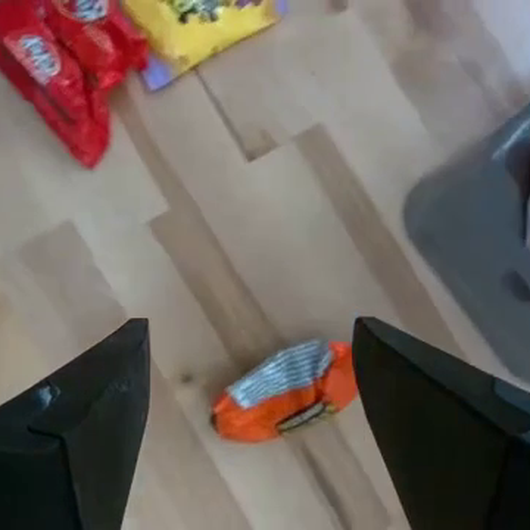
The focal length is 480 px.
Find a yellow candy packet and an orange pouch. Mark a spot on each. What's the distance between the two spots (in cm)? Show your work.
Yellow candy packet: pixel (190, 28), depth ≈ 22.5 cm
Orange pouch: pixel (299, 389), depth ≈ 21.4 cm
Difference across the image ≈ 17.4 cm
Depth difference = 22.5 - 21.4 = 1.1 cm
Straight-line distance = sqrt(difference across the image^2 + depth difference^2) = sqrt(17.4^2 + 1.1^2) = 17.4 cm
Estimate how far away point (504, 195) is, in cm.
23.9
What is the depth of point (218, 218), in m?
0.232
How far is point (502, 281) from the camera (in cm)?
23.6
